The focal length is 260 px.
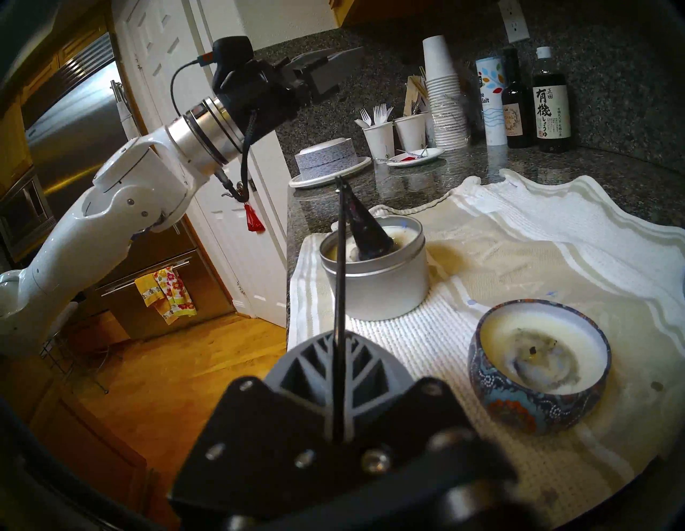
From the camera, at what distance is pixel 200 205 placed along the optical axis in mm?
1459

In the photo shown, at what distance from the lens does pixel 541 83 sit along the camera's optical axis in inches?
15.38

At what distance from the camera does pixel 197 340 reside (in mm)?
1813

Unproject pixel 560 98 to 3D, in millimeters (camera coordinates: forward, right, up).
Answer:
(379, 409, 303)

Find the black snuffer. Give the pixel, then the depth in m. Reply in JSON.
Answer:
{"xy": [365, 229], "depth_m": 0.172}

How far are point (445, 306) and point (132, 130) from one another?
187.4 cm

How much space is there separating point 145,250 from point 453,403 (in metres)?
2.11

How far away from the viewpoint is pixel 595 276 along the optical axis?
15.8 cm

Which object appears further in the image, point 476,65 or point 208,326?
point 208,326

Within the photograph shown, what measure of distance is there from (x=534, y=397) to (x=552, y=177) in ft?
1.32

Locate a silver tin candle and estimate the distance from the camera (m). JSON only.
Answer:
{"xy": [374, 275], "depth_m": 0.169}

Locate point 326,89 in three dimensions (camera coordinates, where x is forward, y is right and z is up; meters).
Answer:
(0.257, -0.012, 0.182)

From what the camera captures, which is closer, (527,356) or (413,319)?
(527,356)

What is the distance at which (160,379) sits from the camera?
1.53m

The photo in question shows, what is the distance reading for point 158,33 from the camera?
0.90m

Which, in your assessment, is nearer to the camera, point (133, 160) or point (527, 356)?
point (527, 356)

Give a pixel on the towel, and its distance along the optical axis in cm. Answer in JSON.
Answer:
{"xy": [500, 259], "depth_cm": 20.4}

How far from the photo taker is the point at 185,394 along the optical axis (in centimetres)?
136.1

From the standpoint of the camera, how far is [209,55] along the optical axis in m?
0.23

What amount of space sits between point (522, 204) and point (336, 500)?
34.3cm

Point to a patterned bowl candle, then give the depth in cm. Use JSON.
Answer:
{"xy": [537, 366], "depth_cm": 10.2}
